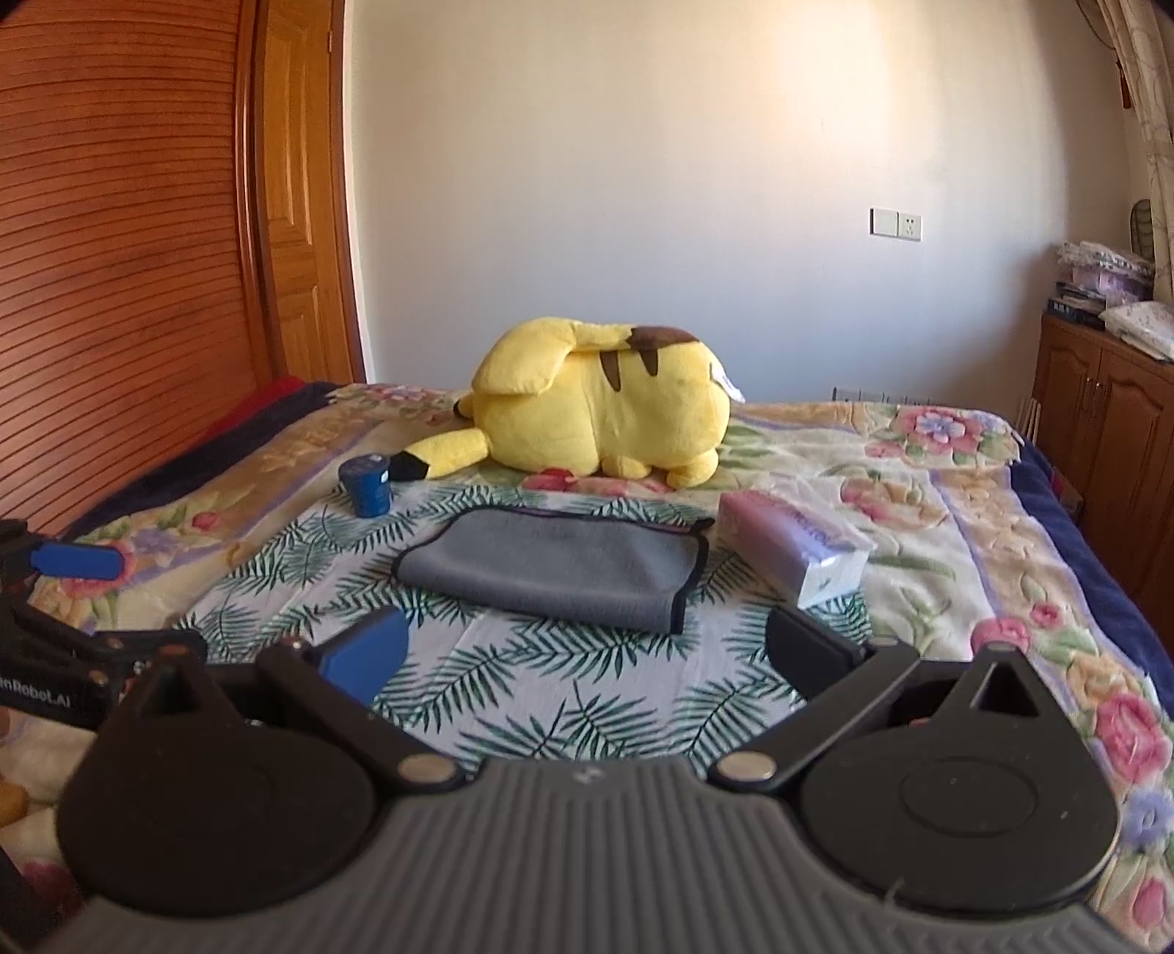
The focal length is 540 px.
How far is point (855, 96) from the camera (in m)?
1.211
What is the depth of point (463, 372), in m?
2.000
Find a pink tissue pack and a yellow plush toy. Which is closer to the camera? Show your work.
Pink tissue pack: at (784, 531), depth ≈ 50.0 cm
Yellow plush toy: at (580, 398), depth ≈ 77.4 cm
Compare the depths: 50.0 < 77.4
Closer to the camera: pink tissue pack
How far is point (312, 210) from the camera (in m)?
1.601
